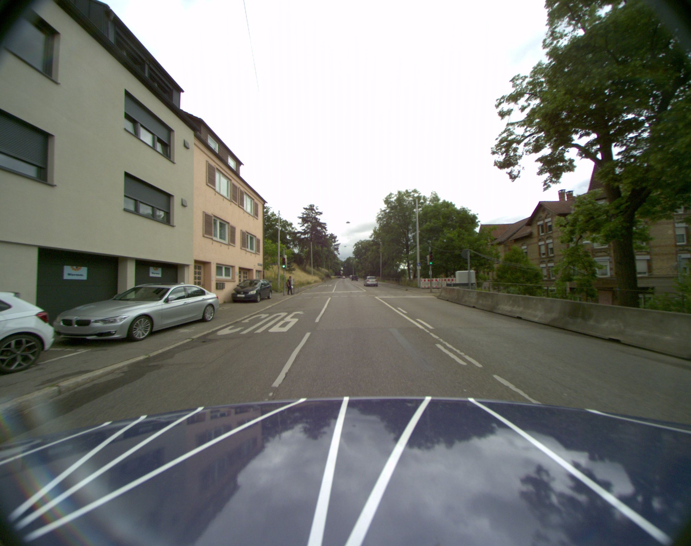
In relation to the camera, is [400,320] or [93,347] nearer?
[93,347]

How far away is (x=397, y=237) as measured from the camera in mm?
36577

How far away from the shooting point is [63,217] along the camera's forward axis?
21.7 ft

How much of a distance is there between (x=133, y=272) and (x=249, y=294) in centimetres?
634

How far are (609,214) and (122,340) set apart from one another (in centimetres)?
1509

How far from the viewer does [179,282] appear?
11431 millimetres

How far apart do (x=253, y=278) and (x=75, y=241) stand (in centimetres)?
1234

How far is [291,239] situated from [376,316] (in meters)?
60.6

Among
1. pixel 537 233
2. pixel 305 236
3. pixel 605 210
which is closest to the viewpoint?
pixel 605 210

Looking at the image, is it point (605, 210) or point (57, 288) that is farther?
point (605, 210)

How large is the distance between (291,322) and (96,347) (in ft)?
16.8

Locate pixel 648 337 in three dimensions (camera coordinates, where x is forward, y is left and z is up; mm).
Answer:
(5092, -6334, -1292)

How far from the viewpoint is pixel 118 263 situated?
855cm

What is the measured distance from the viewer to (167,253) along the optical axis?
10178 mm

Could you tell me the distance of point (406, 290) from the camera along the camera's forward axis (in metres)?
30.6

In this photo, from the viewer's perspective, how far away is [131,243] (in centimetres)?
856

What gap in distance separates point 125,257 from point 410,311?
12.2 m

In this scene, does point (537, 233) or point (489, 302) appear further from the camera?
point (537, 233)

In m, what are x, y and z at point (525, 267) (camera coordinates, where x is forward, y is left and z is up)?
(21.13, -15.51, 0.74)

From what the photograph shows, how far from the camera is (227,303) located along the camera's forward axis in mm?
15133

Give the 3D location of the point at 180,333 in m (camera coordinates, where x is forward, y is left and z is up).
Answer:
(7.77, 5.33, -1.85)

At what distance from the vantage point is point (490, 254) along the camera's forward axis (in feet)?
80.5

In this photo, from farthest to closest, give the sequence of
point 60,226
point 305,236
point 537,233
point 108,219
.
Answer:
point 305,236
point 537,233
point 108,219
point 60,226
